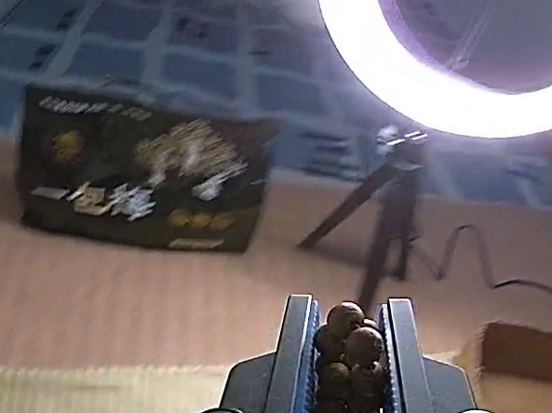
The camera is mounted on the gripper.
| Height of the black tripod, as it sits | 0.181 metres. |
